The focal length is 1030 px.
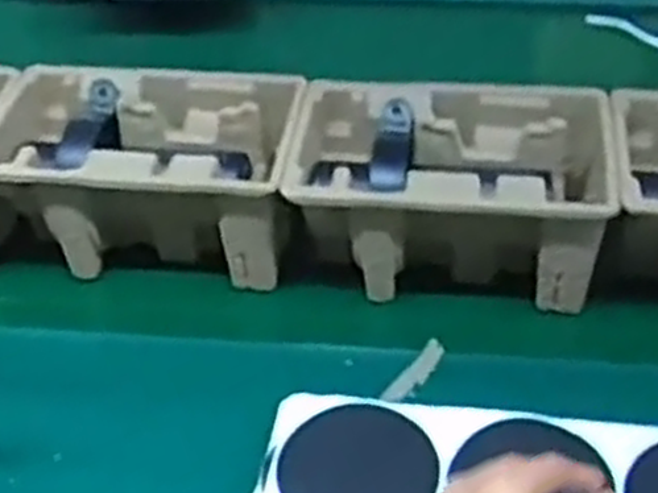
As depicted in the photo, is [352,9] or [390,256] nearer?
[390,256]

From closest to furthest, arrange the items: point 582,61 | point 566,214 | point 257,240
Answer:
point 566,214, point 257,240, point 582,61

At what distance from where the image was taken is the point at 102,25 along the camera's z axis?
1278mm

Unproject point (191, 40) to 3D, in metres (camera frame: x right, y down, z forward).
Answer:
(-0.166, -0.250, 1.268)

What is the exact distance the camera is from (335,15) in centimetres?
126.8

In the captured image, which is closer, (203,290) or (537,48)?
(203,290)

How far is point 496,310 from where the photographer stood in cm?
77.2

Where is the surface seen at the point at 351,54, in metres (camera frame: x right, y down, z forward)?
(0.028, -0.235, 1.272)

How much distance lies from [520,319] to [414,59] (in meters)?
0.560

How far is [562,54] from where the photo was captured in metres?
1.171

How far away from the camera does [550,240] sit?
70.4 cm

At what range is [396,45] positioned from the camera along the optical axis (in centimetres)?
125.5

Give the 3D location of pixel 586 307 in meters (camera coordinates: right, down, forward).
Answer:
(0.188, 0.045, 0.749)

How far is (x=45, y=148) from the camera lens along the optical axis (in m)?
0.762

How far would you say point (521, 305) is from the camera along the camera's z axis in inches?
29.98

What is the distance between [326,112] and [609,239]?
23.4cm

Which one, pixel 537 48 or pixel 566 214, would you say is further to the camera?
pixel 537 48

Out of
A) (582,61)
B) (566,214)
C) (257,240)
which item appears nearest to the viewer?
(566,214)

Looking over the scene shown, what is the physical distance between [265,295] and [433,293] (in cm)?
12.9

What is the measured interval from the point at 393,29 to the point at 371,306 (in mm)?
578

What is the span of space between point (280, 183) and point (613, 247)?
0.235 m

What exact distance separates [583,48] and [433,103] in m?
0.448

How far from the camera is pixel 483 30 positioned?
120.7cm
